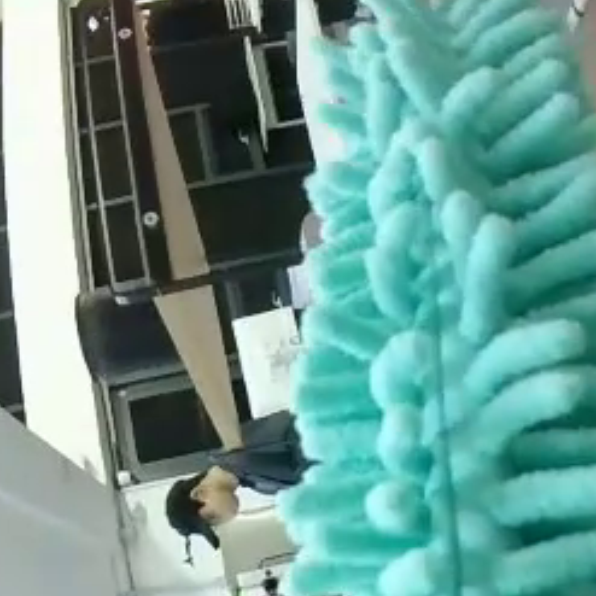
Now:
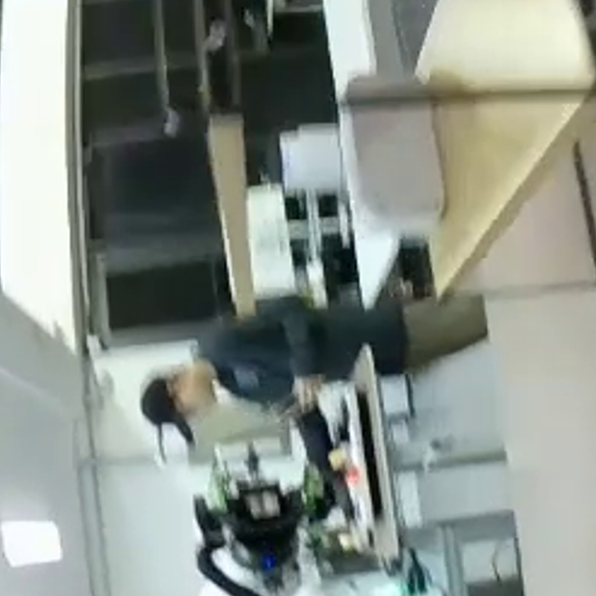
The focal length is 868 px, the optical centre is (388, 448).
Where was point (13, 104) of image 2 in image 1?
[21, 246]
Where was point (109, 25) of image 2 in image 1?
[108, 160]
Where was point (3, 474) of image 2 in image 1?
out of view
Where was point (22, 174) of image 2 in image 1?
[37, 314]
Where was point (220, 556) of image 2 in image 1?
out of view
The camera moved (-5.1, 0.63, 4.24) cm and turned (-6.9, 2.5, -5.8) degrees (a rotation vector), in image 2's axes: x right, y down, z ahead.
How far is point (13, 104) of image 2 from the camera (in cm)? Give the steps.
In image 1: (21, 246)
Lens distortion: too large to triangulate
Estimated depth ~ 460.0 cm
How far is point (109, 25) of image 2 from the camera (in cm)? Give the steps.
In image 1: (108, 160)
Lens distortion: too large to triangulate
Estimated depth ~ 477.5 cm
